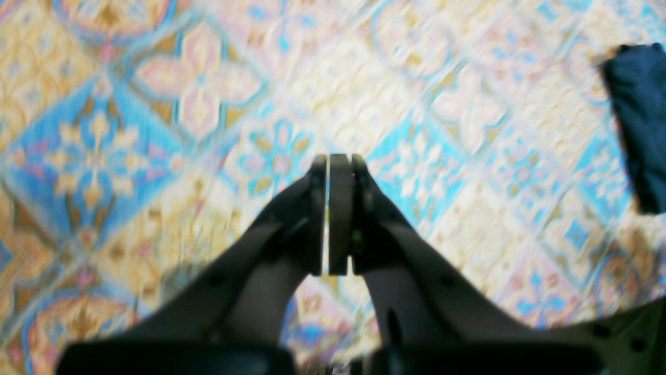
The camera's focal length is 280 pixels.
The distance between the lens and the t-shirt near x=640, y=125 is 34 centimetres.
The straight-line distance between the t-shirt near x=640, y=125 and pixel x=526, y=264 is 25 centimetres.
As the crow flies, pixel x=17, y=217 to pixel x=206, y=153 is 12 centimetres.
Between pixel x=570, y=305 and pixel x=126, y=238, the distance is 40 centimetres.
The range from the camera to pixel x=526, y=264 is 28 centimetres.
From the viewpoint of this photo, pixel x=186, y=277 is 19 centimetres away.
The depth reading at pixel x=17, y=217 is 17 centimetres.
